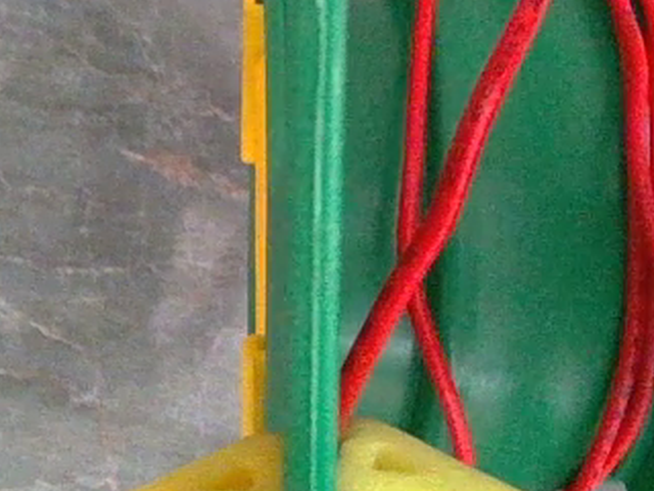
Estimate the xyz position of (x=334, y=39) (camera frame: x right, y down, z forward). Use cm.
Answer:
(0.1, -1.5, 5.6)

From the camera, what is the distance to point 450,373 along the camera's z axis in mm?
120

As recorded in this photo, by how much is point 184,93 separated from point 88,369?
12.3cm

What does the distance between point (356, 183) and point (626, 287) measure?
44mm

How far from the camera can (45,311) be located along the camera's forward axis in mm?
325

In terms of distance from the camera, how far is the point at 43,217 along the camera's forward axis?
32.2cm

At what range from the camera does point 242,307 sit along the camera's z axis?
0.366 m

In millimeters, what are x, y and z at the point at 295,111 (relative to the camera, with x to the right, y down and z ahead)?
(-2, -10, 58)

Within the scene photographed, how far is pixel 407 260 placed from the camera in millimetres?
108

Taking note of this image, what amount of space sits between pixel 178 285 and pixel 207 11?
0.121m

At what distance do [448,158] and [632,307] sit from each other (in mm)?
38

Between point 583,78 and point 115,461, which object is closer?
point 583,78

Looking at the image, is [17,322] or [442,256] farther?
[17,322]

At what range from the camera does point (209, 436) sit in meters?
0.364

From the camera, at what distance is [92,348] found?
33.6cm

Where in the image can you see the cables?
[652, 193]

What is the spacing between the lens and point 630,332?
0.123m

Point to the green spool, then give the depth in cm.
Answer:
(509, 273), 12.0 cm

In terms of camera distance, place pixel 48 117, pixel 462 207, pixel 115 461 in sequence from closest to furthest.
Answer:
pixel 462 207 < pixel 48 117 < pixel 115 461
